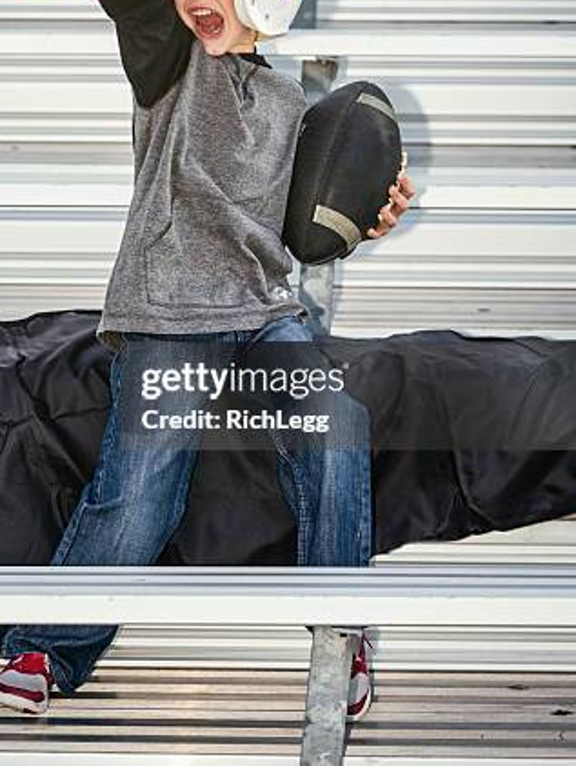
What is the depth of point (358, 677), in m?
5.008
